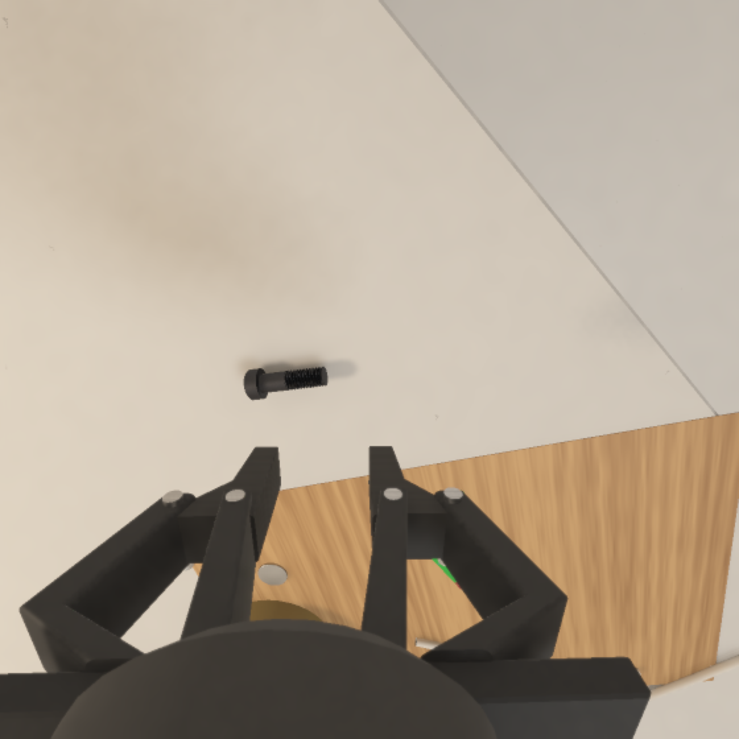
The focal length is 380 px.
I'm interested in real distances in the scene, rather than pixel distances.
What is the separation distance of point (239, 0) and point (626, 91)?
3.359 feet

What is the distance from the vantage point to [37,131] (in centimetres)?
19.1

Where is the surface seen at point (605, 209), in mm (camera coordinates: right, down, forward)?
(577, -393, 937)

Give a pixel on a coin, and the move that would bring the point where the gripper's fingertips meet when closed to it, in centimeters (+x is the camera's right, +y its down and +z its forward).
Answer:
[272,574], offset (-6.3, 13.3, 18.3)

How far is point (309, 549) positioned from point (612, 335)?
0.254 meters

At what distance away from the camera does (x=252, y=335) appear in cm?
22.7

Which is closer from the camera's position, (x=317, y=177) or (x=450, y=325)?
(x=317, y=177)

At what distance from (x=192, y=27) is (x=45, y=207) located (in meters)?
0.121

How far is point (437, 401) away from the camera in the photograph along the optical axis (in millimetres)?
237

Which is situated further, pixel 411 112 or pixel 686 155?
pixel 686 155

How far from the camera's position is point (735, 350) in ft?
3.465

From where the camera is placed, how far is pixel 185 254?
0.210 metres

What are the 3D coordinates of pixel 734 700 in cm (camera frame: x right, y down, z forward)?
(32.1, 29.1, 33.6)

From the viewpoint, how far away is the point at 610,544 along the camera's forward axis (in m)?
0.273

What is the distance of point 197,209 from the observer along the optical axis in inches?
7.89

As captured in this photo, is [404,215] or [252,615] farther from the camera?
[252,615]

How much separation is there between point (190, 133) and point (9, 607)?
444 millimetres

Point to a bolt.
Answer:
(281, 380)

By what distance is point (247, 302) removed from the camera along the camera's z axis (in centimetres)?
21.9
